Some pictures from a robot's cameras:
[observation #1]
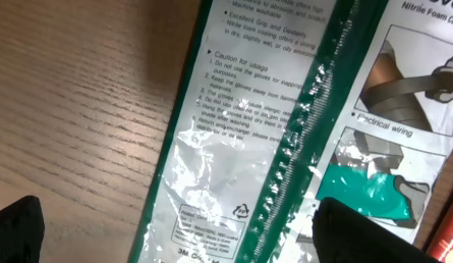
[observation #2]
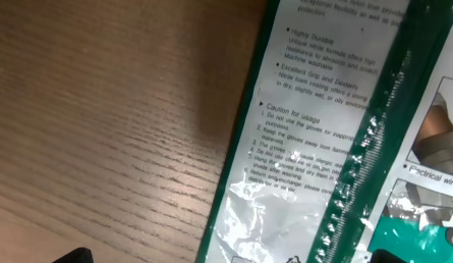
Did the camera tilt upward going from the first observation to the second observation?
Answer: Yes.
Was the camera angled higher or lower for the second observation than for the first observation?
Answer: Higher.
